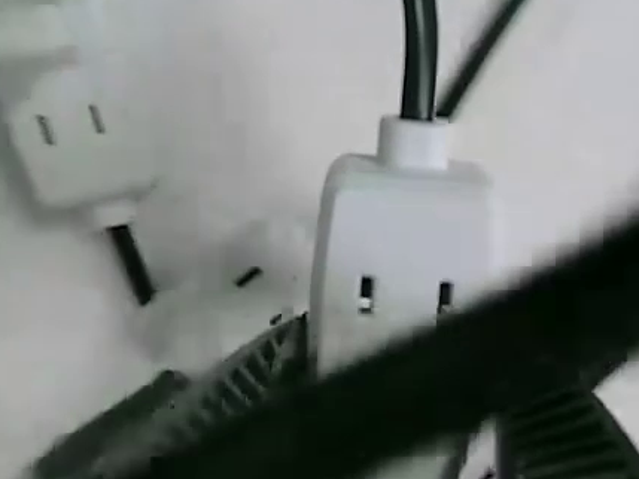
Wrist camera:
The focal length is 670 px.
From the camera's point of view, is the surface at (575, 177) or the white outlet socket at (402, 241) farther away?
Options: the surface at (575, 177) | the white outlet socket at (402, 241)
the surface at (575, 177)

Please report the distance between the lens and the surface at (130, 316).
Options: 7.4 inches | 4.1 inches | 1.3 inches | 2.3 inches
7.4 inches

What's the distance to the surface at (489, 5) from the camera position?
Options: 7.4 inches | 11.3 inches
7.4 inches

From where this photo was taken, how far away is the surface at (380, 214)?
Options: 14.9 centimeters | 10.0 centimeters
10.0 centimeters

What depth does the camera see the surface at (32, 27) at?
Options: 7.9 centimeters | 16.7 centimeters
16.7 centimeters

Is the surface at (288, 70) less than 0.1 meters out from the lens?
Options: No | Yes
No

